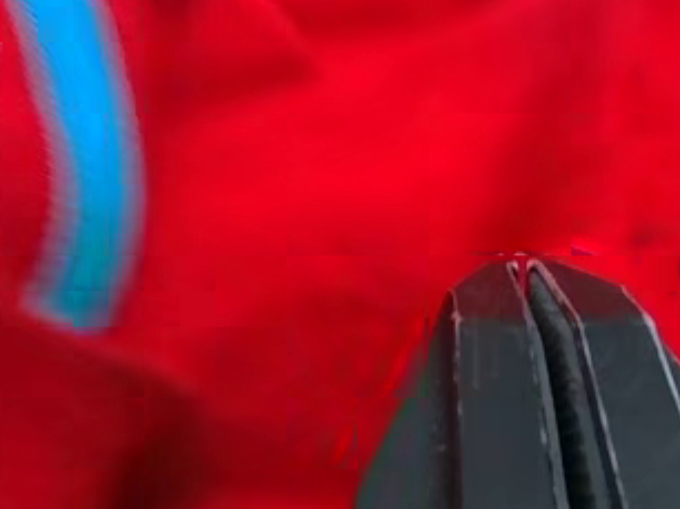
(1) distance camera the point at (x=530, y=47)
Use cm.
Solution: 19.2 cm from the camera.
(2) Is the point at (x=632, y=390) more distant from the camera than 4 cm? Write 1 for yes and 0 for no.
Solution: 1
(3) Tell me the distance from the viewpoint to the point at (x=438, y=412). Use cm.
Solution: About 6.9 cm from the camera.
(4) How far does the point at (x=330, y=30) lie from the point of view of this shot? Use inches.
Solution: Maybe 7.4 in.
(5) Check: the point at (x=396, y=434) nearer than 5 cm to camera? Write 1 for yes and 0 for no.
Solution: 0
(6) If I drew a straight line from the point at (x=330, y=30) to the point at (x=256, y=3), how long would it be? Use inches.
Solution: Looks like 0.6 in.
